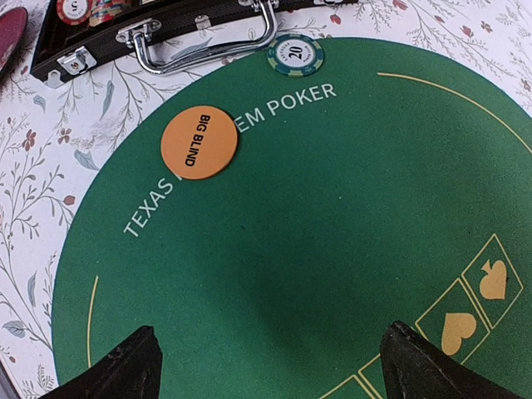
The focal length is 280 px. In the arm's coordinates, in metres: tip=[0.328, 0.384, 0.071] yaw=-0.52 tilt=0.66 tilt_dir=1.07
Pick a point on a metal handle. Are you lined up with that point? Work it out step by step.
Metal handle: at (208, 54)
Where the gripper would land, going straight down: (272, 314)
Error right in the picture ≈ -0.041 m
Error up in the picture ≈ 0.170 m
Picture right, in the arm's axes = (cos(yaw), sin(yaw)) = (cos(-0.52), sin(-0.52)) = (0.868, -0.497)
Picture up, in the arm's axes = (-sin(yaw), cos(yaw)) = (0.497, 0.868)
Move = error right · picture right + error up · picture up = -0.041 · (0.868, -0.497) + 0.170 · (0.497, 0.868) = (0.049, 0.168) m
Target = tip + move = (0.328, 0.384) + (0.049, 0.168) = (0.377, 0.552) m
Length of the move = √(0.049² + 0.168²) = 0.175 m
Lined up (within 0.02 m)? 0.175 ≥ 0.02, so no
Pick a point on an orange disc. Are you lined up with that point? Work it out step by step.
Orange disc: at (200, 137)
Where the gripper would land, going straight down: (272, 314)
Error right in the picture ≈ -0.041 m
Error up in the picture ≈ 0.104 m
Picture right, in the arm's axes = (cos(yaw), sin(yaw)) = (cos(-0.52), sin(-0.52)) = (0.868, -0.497)
Picture up, in the arm's axes = (-sin(yaw), cos(yaw)) = (0.497, 0.868)
Move = error right · picture right + error up · picture up = -0.041 · (0.868, -0.497) + 0.104 · (0.497, 0.868) = (0.016, 0.111) m
Target = tip + move = (0.328, 0.384) + (0.016, 0.111) = (0.344, 0.495) m
Length of the move = √(0.016² + 0.111²) = 0.112 m
Lined up (within 0.02 m)? 0.112 ≥ 0.02, so no
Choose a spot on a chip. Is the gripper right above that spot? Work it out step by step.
Chip: at (296, 56)
Where the gripper would land, going straight down: (272, 314)
Error right in the picture ≈ 0.021 m
Error up in the picture ≈ 0.165 m
Picture right, in the arm's axes = (cos(yaw), sin(yaw)) = (cos(-0.52), sin(-0.52)) = (0.868, -0.497)
Picture up, in the arm's axes = (-sin(yaw), cos(yaw)) = (0.497, 0.868)
Move = error right · picture right + error up · picture up = 0.021 · (0.868, -0.497) + 0.165 · (0.497, 0.868) = (0.100, 0.133) m
Target = tip + move = (0.328, 0.384) + (0.100, 0.133) = (0.428, 0.517) m
Length of the move = √(0.100² + 0.133²) = 0.166 m
Lined up (within 0.02 m)? 0.166 ≥ 0.02, so no
